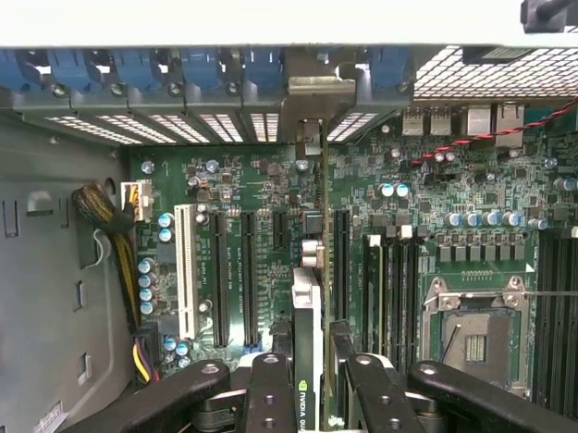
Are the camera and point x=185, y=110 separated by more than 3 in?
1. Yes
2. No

1

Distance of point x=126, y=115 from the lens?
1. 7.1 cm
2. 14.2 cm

2

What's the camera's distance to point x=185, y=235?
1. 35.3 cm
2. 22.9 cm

2

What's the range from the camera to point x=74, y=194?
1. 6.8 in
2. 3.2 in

1

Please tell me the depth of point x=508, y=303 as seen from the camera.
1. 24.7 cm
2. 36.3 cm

1

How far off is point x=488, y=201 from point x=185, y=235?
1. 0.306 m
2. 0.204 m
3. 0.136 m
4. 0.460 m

2

